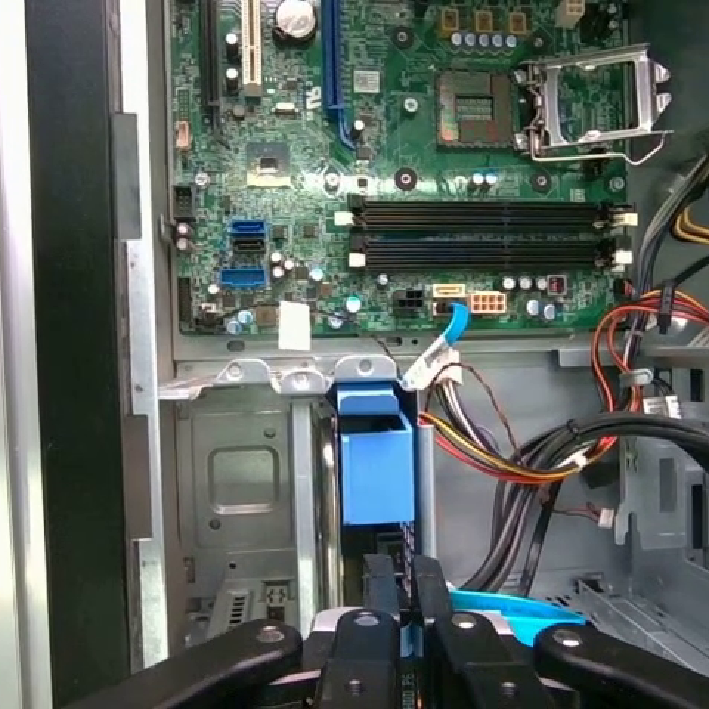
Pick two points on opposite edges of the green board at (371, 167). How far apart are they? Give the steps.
Physical size ≈ 24.4 cm
Endpoints: (175, 167), (624, 167)
Size in pixels = 624 − 175 = 449 px
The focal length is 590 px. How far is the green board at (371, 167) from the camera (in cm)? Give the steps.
Distance from the camera = focal length × physical size / size in pixels = 590 × 24.4 / 449 = 32.1 cm
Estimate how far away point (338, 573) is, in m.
0.172
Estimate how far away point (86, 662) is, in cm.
14.4
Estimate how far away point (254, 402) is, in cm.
32.0
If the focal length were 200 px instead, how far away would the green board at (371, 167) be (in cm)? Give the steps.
Distance from the camera = focal length × physical size / size in pixels = 200 × 24.4 / 449 = 10.9 cm
